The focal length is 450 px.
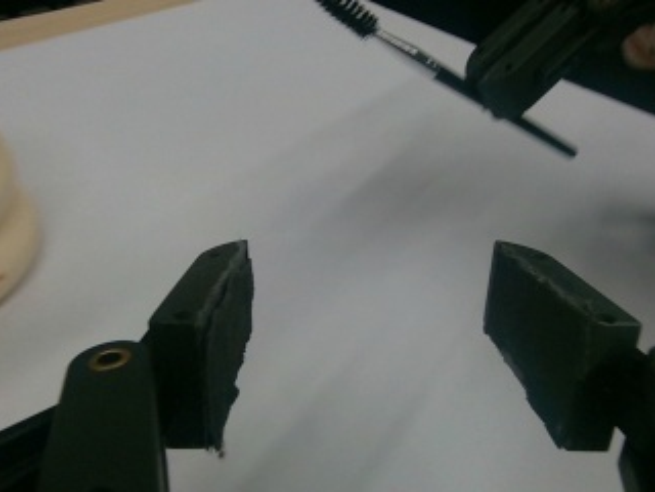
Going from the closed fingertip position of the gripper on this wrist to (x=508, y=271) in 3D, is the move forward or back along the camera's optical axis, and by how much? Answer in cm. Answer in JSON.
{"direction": "back", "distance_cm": 2.2}

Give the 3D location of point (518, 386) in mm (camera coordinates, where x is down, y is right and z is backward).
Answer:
(70, 95, -219)

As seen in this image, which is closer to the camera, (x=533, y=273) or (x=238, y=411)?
(x=533, y=273)

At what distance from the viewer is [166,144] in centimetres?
30.1

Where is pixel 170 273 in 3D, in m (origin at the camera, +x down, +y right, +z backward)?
(0.014, -0.081, -0.231)

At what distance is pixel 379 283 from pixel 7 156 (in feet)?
0.609

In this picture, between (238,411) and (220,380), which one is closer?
(220,380)

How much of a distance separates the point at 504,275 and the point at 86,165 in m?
0.266

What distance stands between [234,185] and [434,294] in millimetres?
141

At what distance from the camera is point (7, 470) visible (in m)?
0.060

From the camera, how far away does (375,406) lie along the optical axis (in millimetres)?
201

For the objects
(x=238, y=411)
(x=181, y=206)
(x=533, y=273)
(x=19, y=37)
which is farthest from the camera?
(x=19, y=37)

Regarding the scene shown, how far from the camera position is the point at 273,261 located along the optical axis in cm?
24.8

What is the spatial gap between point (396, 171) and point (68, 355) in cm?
23.2

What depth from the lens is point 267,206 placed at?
0.276 m

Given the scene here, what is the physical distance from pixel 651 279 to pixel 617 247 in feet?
0.098

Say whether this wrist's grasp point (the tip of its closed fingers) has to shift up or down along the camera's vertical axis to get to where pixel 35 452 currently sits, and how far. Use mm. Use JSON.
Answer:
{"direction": "down", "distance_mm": 21}

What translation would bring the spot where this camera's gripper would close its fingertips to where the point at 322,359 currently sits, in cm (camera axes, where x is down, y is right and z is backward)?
(4.7, -1.3, -9.9)

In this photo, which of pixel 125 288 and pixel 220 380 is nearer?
pixel 220 380

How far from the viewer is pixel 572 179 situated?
13.92 inches

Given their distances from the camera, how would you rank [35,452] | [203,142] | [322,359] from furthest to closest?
[203,142] → [322,359] → [35,452]

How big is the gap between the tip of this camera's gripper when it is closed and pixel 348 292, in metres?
0.130

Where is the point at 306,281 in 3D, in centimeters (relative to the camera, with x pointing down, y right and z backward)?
(1.9, -1.2, -24.2)

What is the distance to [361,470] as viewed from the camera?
0.596 feet

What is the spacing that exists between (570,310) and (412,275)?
185 mm

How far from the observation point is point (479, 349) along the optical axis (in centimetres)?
23.1

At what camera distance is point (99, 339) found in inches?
7.92
